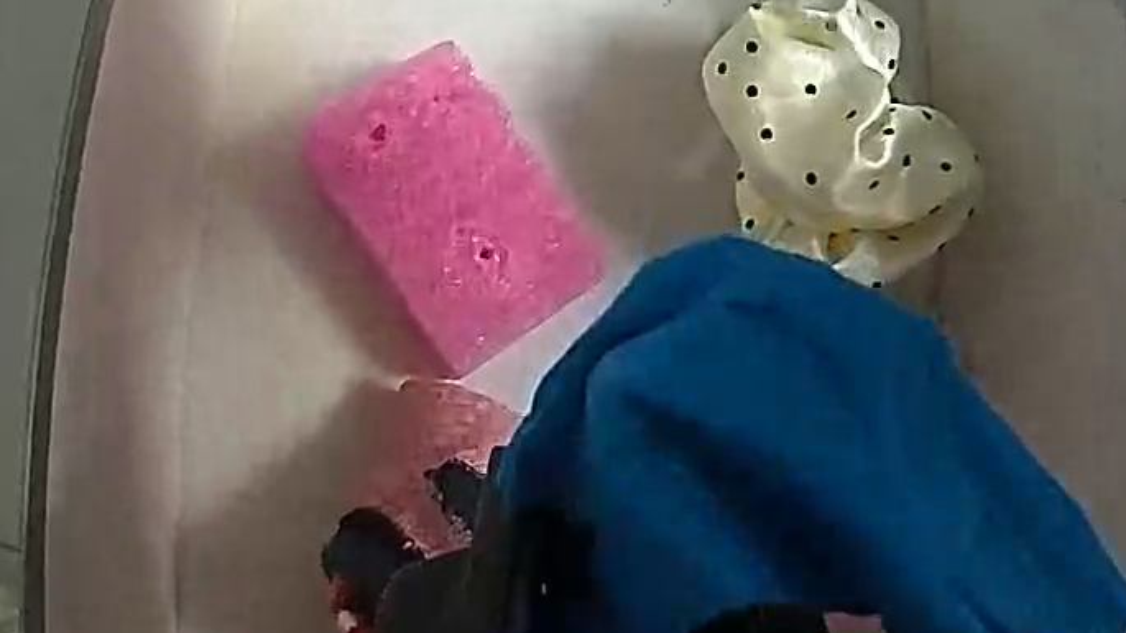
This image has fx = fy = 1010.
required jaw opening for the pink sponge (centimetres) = 4.7
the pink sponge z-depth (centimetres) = 22.8
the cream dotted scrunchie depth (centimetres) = 21.0
